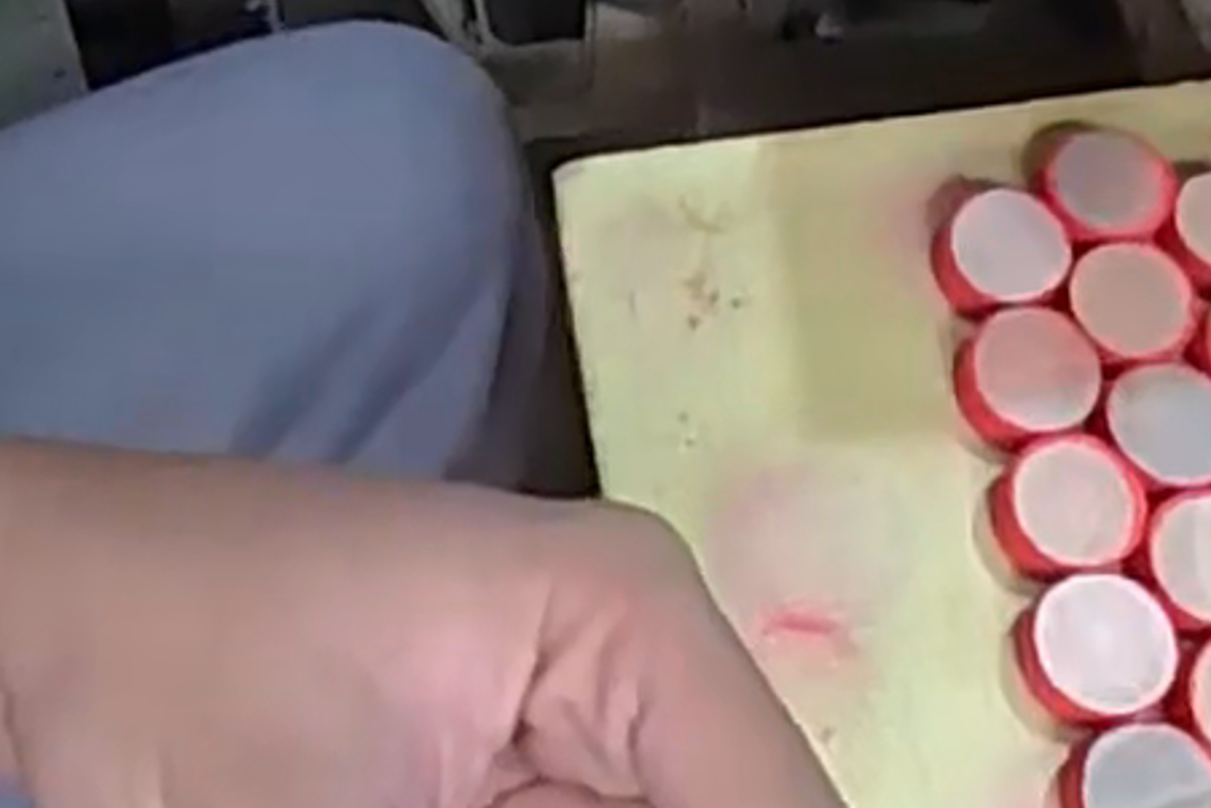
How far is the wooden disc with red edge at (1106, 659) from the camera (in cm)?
27.8
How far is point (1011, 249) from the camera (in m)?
0.309
